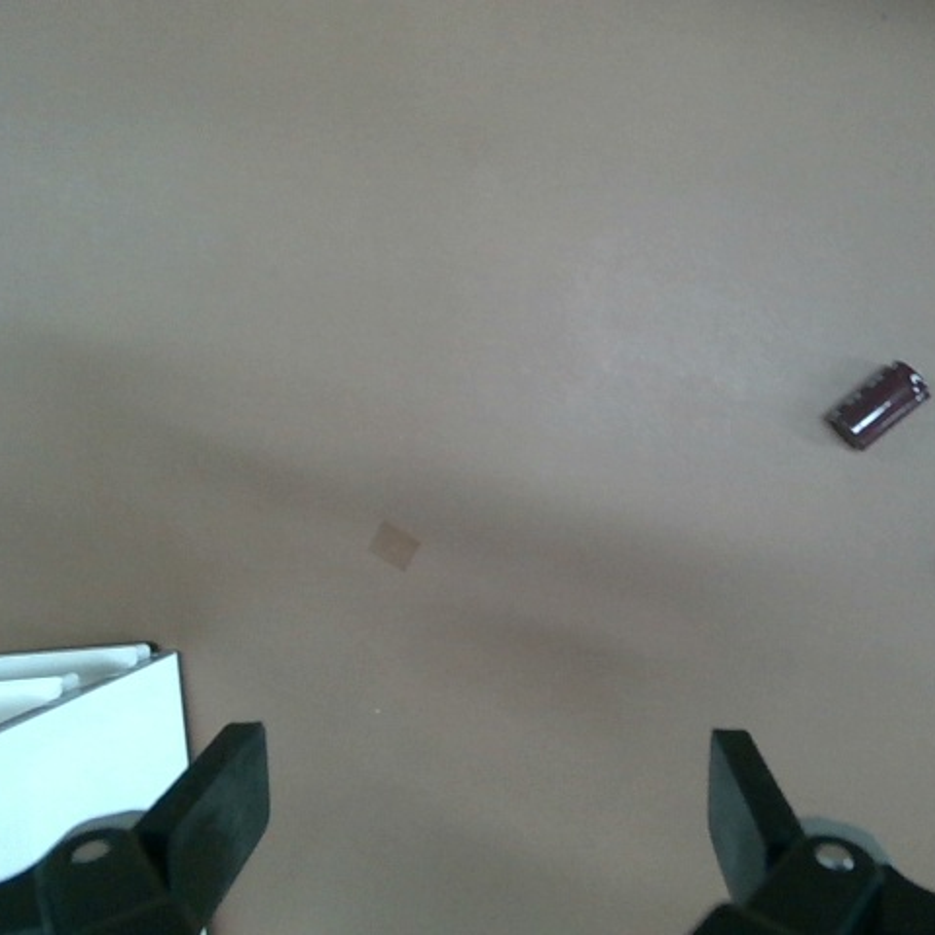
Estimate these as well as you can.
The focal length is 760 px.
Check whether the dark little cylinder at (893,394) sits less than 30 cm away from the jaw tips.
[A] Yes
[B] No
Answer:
[B]
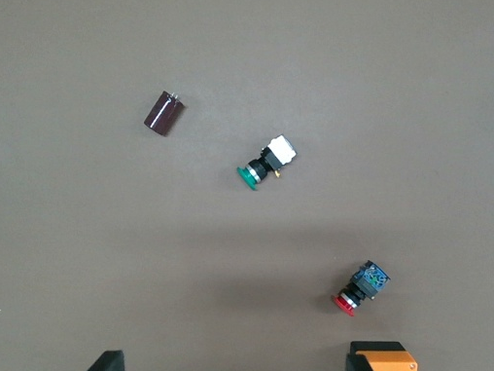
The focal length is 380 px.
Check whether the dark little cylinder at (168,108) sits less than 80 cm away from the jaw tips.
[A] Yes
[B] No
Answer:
[A]
